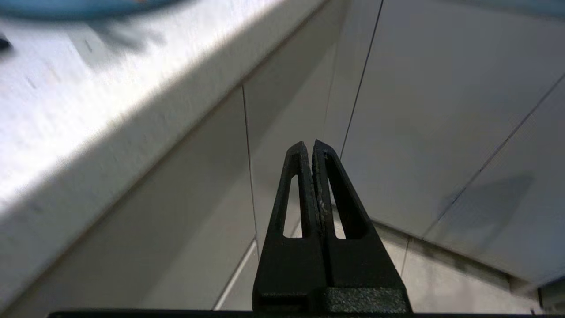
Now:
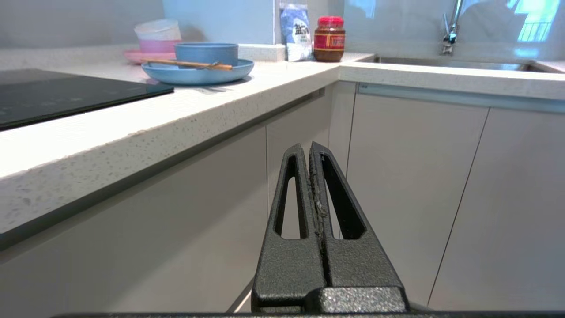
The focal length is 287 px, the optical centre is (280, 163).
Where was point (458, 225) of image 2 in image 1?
[484, 175]
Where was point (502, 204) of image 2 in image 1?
[554, 158]
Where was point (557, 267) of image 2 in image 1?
out of view
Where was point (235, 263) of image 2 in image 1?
[205, 283]
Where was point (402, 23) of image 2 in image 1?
out of view
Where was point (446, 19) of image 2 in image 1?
out of view
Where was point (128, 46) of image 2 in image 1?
out of view
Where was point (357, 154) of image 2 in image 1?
[369, 83]
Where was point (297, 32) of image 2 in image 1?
out of view
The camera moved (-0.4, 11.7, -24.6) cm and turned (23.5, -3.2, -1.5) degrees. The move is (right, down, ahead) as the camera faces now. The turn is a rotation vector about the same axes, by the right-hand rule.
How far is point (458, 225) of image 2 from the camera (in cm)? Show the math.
Match in image 1: (484, 175)
Lens distortion: small
With the camera's turn undone = (484, 175) rotated by (-23.5, 3.2, 1.5) degrees = (534, 313)
Shift in y = 313 − 225 = 88 px
Pixels from centre = 313 − 163 = 150 px
Depth = (focal length × move down − pixels from centre × move ahead) / shift = (287 × 11.7 − 150 × (-24.6)) / 88 = (3357.9 − (-3690)) / 88 = 7047.9 / 88 = 80.1 cm
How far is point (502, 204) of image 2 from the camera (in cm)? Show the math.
Match in image 1: (554, 158)
Lens distortion: too large to triangulate
Depth by eye ≈ 73.2 cm
